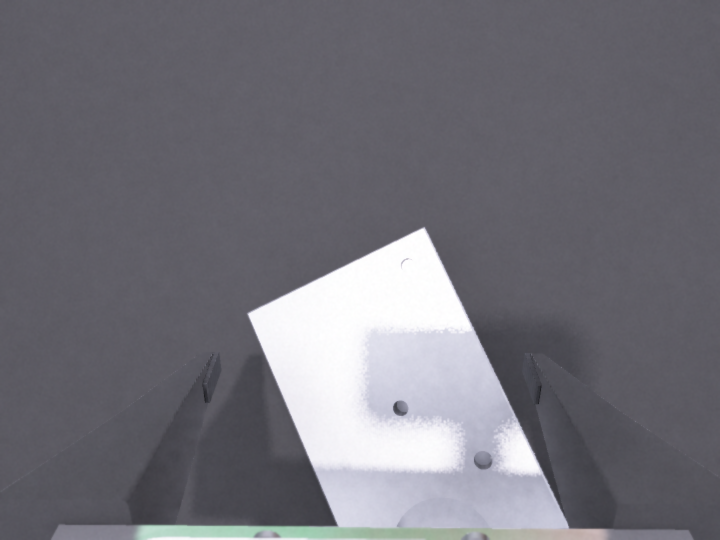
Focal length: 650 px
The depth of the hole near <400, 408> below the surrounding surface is 1 cm.
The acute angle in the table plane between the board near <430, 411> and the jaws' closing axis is 65 degrees.
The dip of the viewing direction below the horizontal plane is 78 degrees.
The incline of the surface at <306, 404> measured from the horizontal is 0 degrees.
